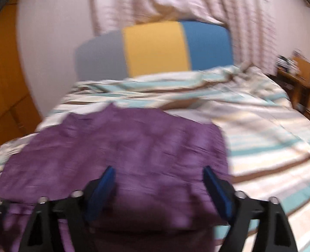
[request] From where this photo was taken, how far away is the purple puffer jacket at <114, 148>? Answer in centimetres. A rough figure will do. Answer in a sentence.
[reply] From the lens, the purple puffer jacket at <114, 148> is about 21 centimetres away.
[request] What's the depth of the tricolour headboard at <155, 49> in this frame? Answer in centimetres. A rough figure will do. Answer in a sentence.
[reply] The depth at the tricolour headboard at <155, 49> is 73 centimetres.
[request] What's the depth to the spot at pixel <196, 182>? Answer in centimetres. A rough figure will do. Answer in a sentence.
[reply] The image puts the spot at pixel <196, 182> at a depth of 15 centimetres.
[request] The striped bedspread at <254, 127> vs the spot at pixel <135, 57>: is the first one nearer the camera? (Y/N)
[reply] Y
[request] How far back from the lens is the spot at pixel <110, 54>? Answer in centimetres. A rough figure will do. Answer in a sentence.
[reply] Seen from the camera, the spot at pixel <110, 54> lies at a depth of 73 centimetres.
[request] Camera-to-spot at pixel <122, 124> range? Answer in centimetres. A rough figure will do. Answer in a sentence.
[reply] The depth of the spot at pixel <122, 124> is 26 centimetres.
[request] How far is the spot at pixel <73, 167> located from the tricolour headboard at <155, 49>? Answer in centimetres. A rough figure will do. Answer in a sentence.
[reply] Measured point to point, the spot at pixel <73, 167> and the tricolour headboard at <155, 49> are 79 centimetres apart.
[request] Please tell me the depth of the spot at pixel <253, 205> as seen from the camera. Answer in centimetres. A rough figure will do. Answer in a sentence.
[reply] The camera sees the spot at pixel <253, 205> at a depth of 5 centimetres.
